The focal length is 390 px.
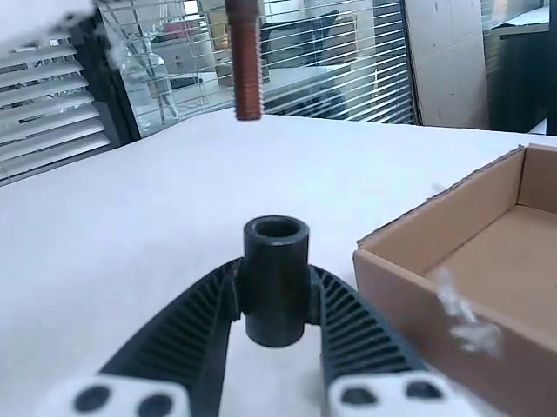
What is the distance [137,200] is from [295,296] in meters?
0.295

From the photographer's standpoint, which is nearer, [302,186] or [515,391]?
[515,391]

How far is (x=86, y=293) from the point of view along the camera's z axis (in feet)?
0.817

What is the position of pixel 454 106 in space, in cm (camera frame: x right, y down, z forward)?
(54.9, -33.5, 128.3)

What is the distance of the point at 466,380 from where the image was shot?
0.156 meters

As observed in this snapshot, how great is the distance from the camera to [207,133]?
0.546 m

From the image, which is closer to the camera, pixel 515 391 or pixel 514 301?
pixel 515 391

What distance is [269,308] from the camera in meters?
0.114

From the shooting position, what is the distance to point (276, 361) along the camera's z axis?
0.587ft

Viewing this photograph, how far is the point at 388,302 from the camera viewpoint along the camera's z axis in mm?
179

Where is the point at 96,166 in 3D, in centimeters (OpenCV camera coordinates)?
(-23.4, -5.3, 48.5)

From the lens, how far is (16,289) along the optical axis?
10.42 inches

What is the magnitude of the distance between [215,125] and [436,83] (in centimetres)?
85.5

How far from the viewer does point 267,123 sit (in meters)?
0.547

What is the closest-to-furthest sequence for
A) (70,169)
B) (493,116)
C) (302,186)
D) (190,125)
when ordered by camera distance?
(302,186) < (70,169) < (190,125) < (493,116)

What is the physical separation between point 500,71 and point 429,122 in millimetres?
509

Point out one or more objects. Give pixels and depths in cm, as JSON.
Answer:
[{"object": "short black cylindrical sleeve", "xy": [276, 248], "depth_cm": 10.7}]
